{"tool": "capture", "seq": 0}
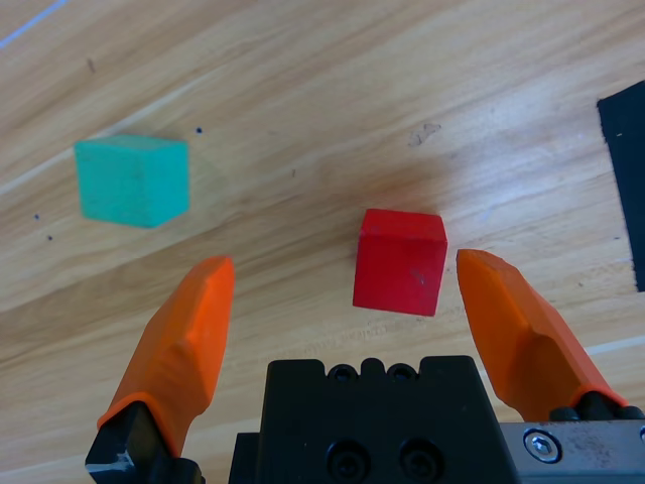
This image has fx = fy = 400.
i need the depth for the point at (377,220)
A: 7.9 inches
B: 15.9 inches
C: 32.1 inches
A

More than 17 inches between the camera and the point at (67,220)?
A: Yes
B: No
B

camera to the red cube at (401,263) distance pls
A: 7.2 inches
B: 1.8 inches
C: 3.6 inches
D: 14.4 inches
A

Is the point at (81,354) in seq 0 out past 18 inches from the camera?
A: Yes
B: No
B

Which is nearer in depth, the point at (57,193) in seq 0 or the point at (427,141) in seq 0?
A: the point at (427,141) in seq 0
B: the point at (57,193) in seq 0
A

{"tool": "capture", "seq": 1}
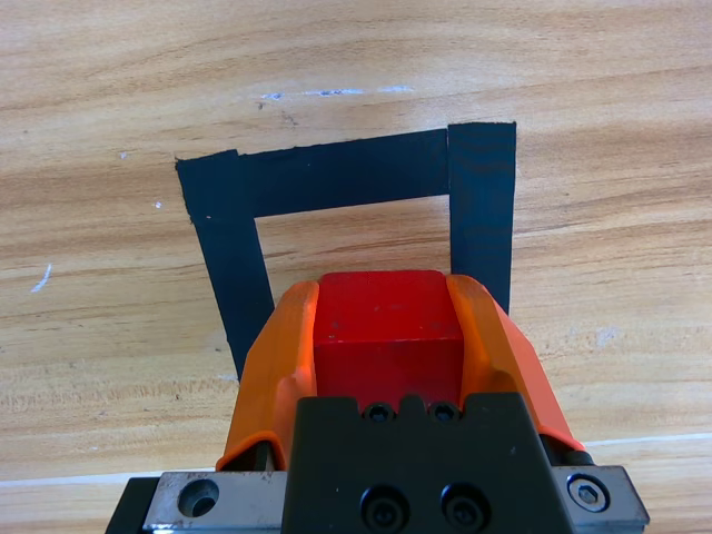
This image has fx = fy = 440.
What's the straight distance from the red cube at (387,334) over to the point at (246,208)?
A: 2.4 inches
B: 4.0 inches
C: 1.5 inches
A

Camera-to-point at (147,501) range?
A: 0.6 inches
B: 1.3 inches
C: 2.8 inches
C

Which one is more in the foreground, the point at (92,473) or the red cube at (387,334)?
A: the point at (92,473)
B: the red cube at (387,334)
B

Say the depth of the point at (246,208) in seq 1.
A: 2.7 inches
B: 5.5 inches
B

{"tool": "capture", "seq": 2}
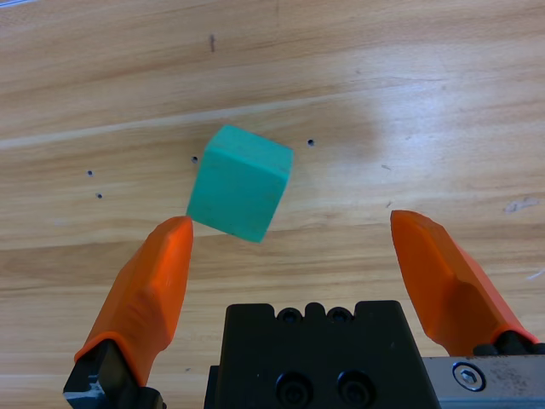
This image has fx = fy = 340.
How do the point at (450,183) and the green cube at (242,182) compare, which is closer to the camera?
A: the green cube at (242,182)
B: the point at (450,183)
A

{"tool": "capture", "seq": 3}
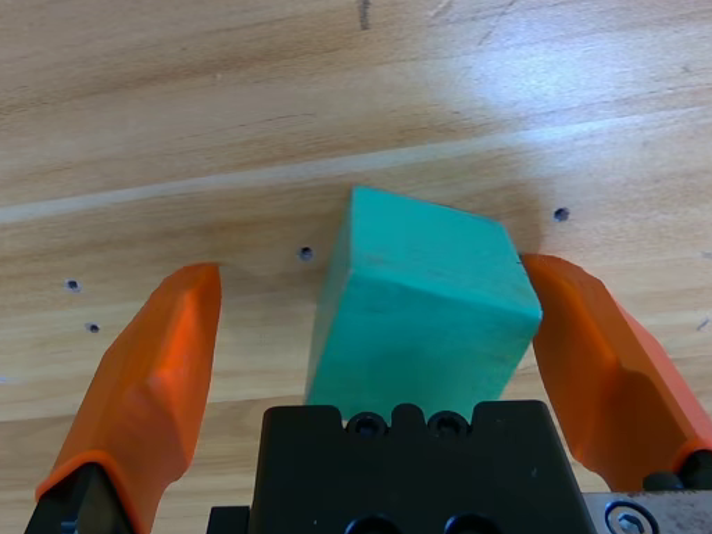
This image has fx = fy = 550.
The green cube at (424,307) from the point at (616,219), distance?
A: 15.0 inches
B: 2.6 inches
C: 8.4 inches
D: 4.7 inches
B

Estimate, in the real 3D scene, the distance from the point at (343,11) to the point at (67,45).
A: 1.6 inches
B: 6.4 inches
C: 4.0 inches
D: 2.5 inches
D

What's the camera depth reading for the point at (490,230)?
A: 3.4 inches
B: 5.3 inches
B

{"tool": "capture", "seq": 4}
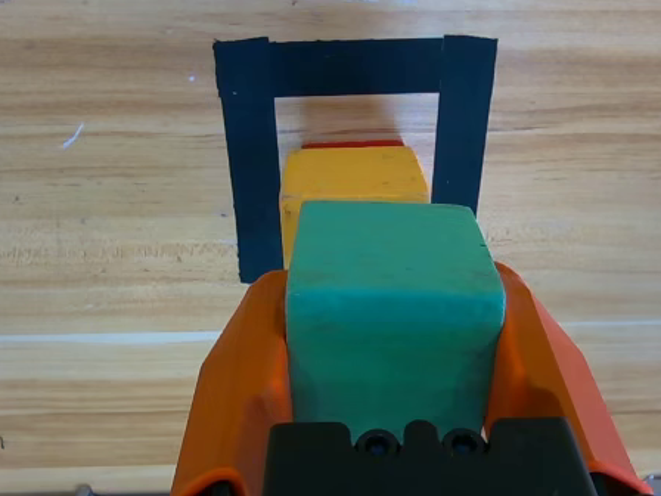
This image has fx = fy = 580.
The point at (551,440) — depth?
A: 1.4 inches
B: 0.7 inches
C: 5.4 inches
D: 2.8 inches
D

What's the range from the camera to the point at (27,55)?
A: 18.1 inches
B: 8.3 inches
B

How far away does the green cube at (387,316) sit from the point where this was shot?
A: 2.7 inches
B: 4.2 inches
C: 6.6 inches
B

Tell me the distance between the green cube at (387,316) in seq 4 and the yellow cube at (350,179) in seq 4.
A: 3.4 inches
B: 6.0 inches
A

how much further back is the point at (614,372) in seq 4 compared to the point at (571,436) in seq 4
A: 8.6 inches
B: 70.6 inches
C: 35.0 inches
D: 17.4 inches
A

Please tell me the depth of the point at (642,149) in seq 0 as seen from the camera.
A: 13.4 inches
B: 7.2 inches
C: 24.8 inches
B

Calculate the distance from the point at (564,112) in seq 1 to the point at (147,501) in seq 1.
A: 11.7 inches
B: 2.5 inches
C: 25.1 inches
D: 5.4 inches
D

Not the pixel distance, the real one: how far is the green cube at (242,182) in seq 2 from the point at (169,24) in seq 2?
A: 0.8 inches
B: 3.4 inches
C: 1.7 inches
B

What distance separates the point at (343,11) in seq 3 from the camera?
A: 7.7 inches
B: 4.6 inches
B

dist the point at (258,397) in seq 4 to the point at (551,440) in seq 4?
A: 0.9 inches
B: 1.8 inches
B

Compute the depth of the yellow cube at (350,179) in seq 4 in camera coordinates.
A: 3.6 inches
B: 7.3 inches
B

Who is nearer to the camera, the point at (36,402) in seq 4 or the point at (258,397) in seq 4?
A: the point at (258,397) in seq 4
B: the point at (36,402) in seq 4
A

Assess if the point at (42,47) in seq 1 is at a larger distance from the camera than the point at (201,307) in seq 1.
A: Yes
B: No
B

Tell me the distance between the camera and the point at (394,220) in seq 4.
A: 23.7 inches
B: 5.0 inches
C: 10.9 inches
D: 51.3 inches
B

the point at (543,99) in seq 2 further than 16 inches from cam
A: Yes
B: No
B

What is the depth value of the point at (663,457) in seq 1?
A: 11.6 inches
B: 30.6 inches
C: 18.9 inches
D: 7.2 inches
D

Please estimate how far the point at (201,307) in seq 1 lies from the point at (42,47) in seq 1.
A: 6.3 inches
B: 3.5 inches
B

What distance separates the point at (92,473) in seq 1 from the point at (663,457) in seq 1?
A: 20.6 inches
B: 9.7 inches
B

